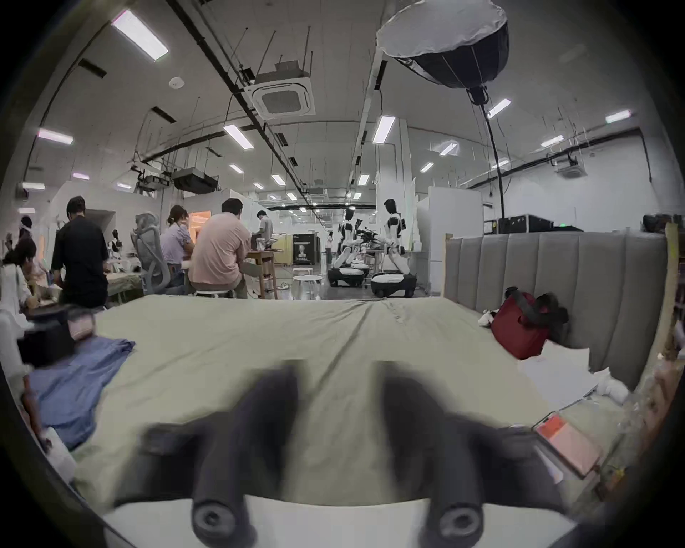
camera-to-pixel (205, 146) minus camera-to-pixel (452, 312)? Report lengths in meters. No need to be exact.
4.2 metres.
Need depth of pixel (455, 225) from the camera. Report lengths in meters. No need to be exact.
2.9 metres.
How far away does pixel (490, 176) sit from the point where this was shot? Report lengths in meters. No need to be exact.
5.8 metres.
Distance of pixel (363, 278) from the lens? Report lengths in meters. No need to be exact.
3.9 metres.
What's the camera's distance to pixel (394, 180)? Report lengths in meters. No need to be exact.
5.6 metres.
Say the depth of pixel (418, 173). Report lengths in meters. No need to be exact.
6.3 metres.
